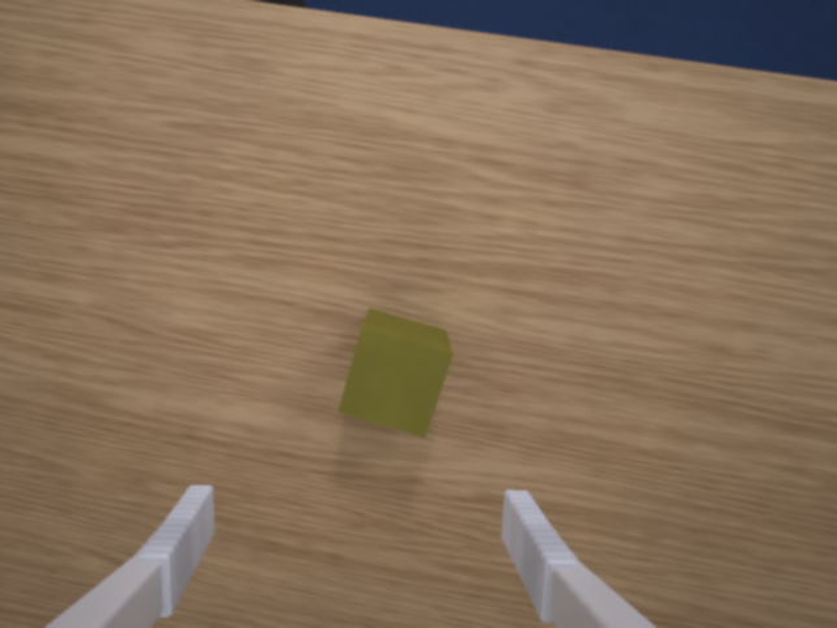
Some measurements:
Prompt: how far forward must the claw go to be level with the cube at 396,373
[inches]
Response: 4 inches in the pointing direction.

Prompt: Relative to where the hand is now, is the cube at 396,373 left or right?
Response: Right.

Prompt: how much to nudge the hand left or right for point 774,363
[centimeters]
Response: For point 774,363: 23 centimeters to the right.

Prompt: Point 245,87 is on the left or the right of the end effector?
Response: I'm going with left.

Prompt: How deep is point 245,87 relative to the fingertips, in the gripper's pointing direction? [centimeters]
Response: Roughly 15 centimeters ahead of the tips.

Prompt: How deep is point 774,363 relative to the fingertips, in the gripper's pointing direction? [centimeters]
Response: About 14 centimeters along the axis.

